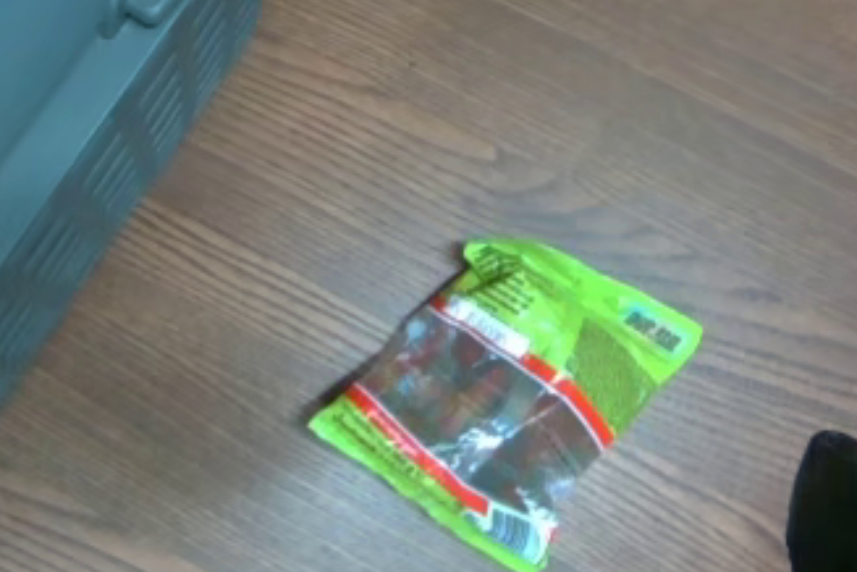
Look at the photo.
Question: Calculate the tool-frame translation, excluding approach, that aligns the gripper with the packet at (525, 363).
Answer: It's 10.1 cm to the right and 20.9 cm down in the gripper's frame.

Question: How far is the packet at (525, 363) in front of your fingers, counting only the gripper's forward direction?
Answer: 28.6 cm more.

